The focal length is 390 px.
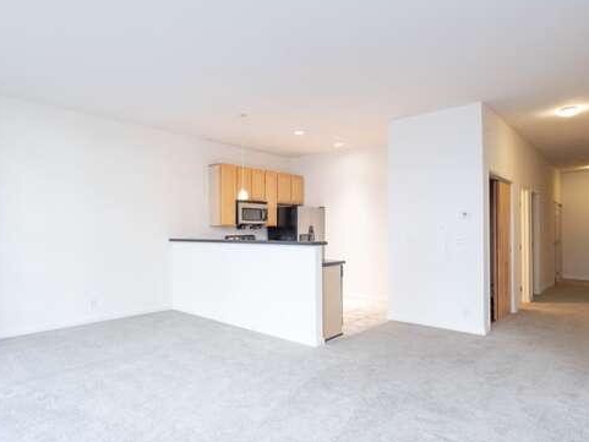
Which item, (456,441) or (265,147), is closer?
(456,441)

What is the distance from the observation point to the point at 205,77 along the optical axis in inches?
148

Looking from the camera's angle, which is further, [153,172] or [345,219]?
[345,219]

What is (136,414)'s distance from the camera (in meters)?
2.47

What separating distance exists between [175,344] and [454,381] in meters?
2.63

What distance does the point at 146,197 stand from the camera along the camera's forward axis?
5546mm

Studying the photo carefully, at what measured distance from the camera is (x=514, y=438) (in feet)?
7.63

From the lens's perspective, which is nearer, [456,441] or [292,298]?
[456,441]

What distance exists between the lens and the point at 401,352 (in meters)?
3.91

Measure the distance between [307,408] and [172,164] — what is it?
14.3 feet

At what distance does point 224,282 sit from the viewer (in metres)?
5.05

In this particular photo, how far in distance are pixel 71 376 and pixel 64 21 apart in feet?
8.94

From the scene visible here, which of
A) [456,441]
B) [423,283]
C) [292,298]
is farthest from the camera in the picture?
[423,283]

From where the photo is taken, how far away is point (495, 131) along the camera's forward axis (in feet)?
16.9

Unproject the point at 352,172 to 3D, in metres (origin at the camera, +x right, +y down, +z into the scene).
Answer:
(1.03, -0.89, 7.21)

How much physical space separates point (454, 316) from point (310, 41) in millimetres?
3523

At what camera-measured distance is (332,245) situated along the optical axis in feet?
24.5

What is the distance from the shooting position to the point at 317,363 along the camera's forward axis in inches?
139

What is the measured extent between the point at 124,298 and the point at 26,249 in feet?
4.60

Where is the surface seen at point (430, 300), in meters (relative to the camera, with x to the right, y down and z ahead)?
(1.67, 0.99, 4.97)

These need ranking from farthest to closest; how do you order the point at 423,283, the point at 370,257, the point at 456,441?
the point at 370,257, the point at 423,283, the point at 456,441

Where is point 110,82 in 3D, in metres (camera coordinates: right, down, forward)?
(-1.86, -1.40, 3.86)

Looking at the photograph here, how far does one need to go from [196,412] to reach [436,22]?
10.3ft
